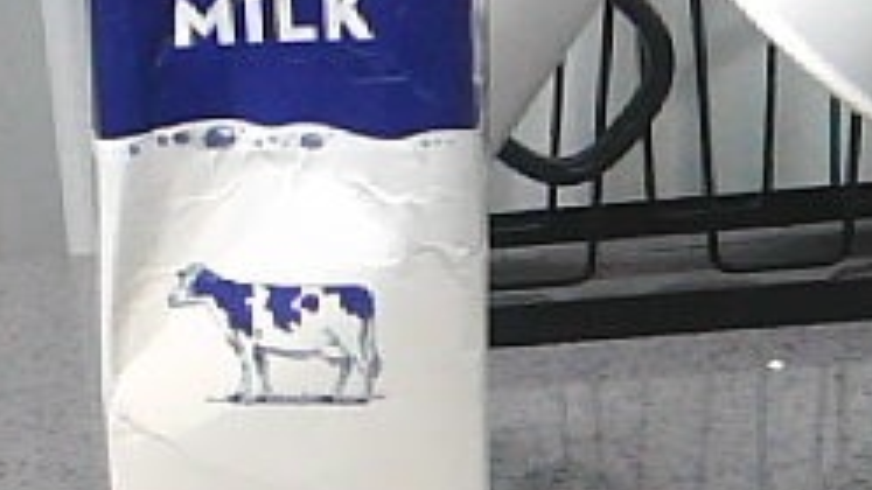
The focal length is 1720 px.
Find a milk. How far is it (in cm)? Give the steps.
Pixel: (288, 201)
Opposite edges: (97, 189), (484, 159)
Size in the image = √((484 - 97)² + (189 - 159)²) = 388 px
Actual size ≈ 7.1 cm
Distance = focal length × actual size / size in the image = 1720 × 7.1 / 388 = 31.5 cm
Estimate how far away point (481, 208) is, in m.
0.31
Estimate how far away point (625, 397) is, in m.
0.50
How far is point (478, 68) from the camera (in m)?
0.31
